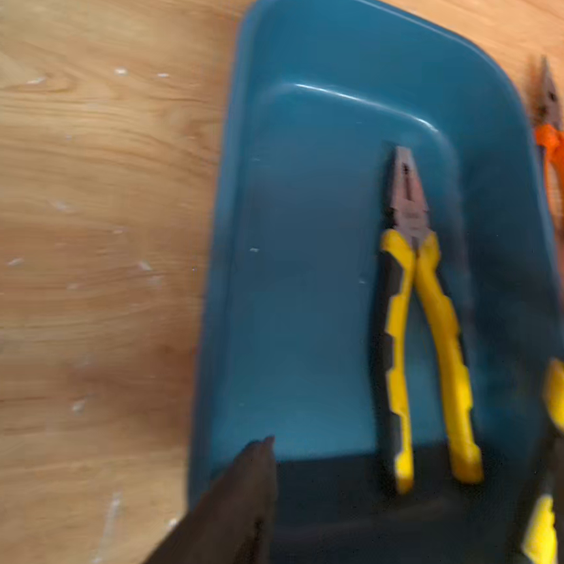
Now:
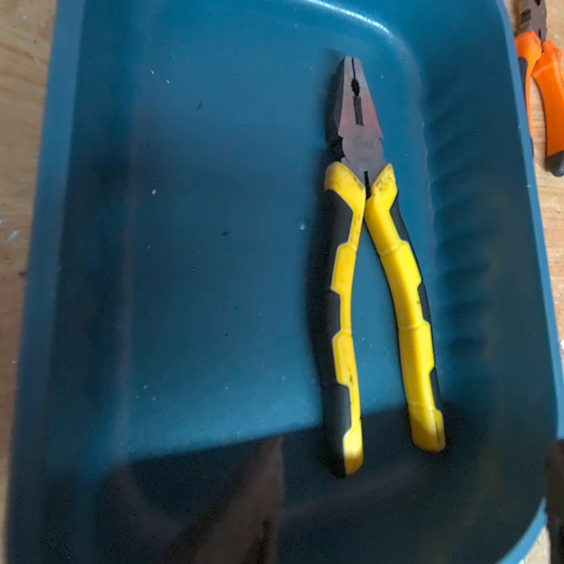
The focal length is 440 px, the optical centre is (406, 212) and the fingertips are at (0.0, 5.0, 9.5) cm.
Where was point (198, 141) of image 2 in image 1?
[287, 211]
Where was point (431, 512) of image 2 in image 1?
[473, 533]
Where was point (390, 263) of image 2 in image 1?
[434, 313]
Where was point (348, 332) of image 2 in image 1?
[400, 369]
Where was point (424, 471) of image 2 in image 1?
[466, 500]
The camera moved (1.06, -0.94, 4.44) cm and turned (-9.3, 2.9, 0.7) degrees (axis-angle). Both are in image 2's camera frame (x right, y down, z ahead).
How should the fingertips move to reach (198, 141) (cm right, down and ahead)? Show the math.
Match in image 1: (287, 211)
Lens distortion: small
Without the rotation = (287, 211) rotated by (9.3, -2.9, -0.7) degrees = (260, 140)
Shift in x = 260 − 198 = 62 px
Pixels from centre = 260 − 406 = -146 px
Depth = (focal length × move right − pixels from centre × move ahead) / shift = (440 × 1.06 − (-146) × 4.44) / 62 = (466.4 − (-648.24)) / 62 = 1114.64 / 62 = 18.0 cm
Right of the camera ≈ -8.5 cm
Down from the camera ≈ -2.7 cm
From the fingertips = (right, down, depth) − fingertips = (-8.5, -2.7, 18.0) − (0.0, 5.0, 9.5) = (-8.5, -7.7, 8.5) cm
Would closing now pinch that exact spot? no
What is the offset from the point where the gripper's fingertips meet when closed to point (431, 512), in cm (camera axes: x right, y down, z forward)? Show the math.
Match in image 1: (473, 533)
Lens distortion: small
Without the rotation = (473, 533) rotated by (9.3, -2.9, -0.7) degrees = (448, 432)
Shift in y = 432 − 512 = -80 px
Pixels from centre = 432 − 212 = 220 px
Depth = (focal length × move down − pixels from centre × move ahead) / shift = (440 × (-0.94) − 220 × 4.44) / (-80) = (-413.6 − 976.8) / (-80) = -1390.4 / (-80) = 17.4 cm
Right of the camera ≈ 1.0 cm
Down from the camera ≈ 11.2 cm
From the fingertips = (right, down, depth) − fingertips = (1.0, 11.2, 17.4) − (0.0, 5.0, 9.5) = (1.0, 6.2, 7.9) cm
Would closing now pinch that exact spot? no
